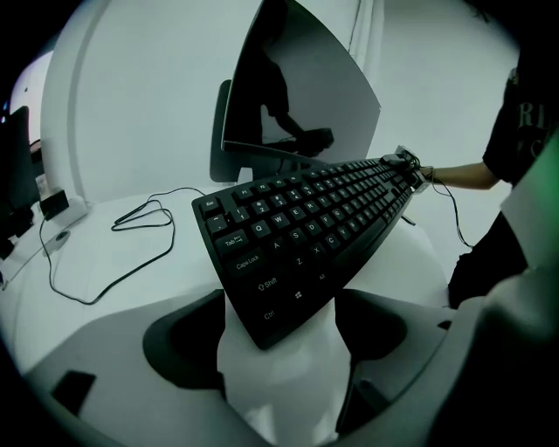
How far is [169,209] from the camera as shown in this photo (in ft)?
0.640

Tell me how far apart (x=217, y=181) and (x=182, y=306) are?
0.292 metres

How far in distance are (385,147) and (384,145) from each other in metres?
0.014

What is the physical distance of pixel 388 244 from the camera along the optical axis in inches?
11.36

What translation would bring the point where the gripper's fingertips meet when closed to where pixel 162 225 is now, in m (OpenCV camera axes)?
(-0.186, -0.053, 0.049)

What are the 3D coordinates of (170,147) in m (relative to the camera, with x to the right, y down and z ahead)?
(-0.246, -0.174, 0.216)

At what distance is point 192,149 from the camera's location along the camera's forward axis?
250mm

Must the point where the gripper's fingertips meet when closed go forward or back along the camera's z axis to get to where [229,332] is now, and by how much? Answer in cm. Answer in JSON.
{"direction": "back", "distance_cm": 2.7}

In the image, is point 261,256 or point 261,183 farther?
point 261,183

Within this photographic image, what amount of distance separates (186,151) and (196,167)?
1.74 inches

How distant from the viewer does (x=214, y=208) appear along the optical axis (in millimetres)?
107

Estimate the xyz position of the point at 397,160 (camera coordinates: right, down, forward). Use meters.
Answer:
(0.306, -0.172, 0.260)

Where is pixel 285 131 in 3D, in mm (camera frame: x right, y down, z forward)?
(7, -190, 233)

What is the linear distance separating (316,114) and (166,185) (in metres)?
0.393

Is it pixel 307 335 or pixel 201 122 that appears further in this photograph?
pixel 201 122

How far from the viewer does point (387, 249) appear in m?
0.265

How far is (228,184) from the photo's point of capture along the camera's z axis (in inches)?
13.25

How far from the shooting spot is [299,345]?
88 mm

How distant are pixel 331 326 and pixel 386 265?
0.186 metres

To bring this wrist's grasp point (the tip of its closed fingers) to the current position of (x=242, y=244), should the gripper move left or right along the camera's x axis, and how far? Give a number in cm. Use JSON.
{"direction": "left", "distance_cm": 3.8}

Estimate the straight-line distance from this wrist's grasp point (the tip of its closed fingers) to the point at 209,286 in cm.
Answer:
8.0

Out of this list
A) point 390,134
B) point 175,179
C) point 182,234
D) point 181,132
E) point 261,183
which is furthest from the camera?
point 390,134

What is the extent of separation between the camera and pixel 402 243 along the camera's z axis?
324 mm

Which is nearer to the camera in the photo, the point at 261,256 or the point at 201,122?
the point at 261,256

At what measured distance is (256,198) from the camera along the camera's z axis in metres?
0.121

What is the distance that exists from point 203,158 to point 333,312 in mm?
384

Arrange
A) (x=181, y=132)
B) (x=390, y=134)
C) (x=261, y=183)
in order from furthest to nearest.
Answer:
(x=390, y=134), (x=181, y=132), (x=261, y=183)
